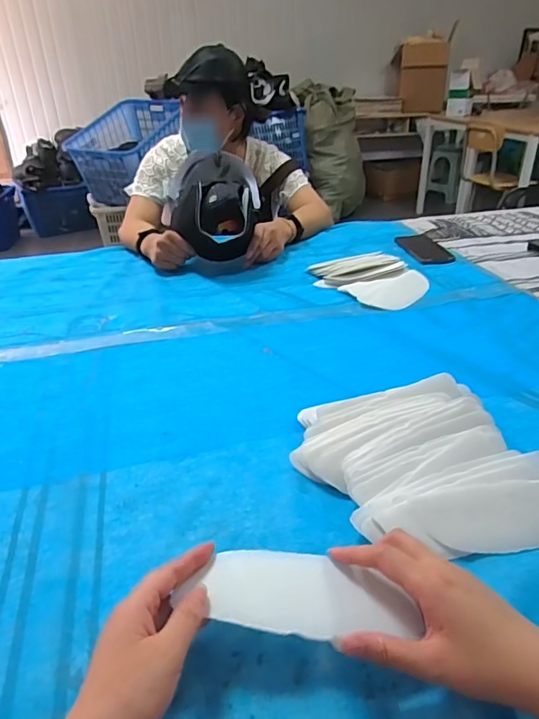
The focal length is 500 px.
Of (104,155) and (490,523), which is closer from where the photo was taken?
(490,523)

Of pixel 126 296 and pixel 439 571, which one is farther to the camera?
pixel 126 296

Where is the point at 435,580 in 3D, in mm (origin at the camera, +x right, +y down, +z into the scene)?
(108, 143, 324)

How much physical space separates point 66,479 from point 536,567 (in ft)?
1.46

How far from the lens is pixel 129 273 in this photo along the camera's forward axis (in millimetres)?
1013

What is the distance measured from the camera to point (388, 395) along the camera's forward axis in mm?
572

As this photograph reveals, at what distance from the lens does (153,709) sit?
271 millimetres

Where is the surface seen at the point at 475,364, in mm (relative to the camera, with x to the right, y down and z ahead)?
(280, 7, 678)

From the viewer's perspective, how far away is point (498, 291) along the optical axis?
860 mm

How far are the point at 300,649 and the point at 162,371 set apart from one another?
0.41 m

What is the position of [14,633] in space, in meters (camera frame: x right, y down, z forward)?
(-0.192, 0.207, 0.377)

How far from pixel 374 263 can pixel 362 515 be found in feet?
1.97

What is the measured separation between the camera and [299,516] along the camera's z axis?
1.518 feet

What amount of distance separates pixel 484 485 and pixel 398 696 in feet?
0.68

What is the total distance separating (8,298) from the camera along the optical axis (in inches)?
36.05

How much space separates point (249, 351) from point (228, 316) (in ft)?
0.40

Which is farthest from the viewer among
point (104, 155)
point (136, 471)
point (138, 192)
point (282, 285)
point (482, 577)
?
point (104, 155)

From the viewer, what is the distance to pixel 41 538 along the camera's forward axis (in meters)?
0.45

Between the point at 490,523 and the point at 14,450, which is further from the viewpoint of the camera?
the point at 14,450

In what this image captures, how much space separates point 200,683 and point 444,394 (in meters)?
0.38

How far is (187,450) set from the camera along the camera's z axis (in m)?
0.54

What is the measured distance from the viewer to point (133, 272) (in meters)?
1.02

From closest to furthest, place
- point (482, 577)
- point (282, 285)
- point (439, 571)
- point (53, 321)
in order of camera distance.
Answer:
point (439, 571) → point (482, 577) → point (53, 321) → point (282, 285)
